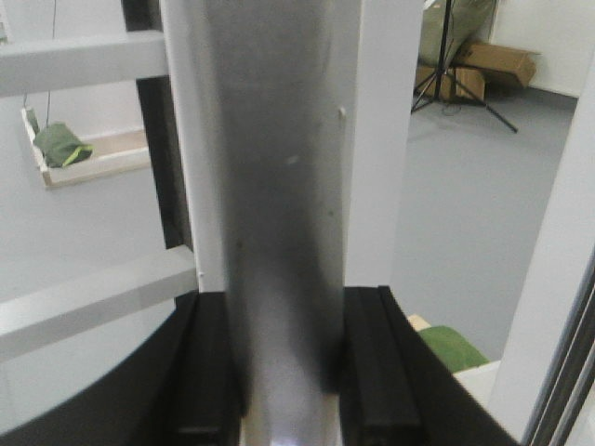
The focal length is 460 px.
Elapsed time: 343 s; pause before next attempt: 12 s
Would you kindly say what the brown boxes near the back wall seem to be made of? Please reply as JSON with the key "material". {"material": "cardboard"}
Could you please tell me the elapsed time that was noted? The elapsed time noted was 343 s.
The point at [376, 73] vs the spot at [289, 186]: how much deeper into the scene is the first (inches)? 5.8
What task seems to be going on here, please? The gripper seems to be reaching for or holding a tall, shiny grey upright piece right in front of it.
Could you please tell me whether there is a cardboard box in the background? Yes, there is cardboard box packaging on the floor in the background.
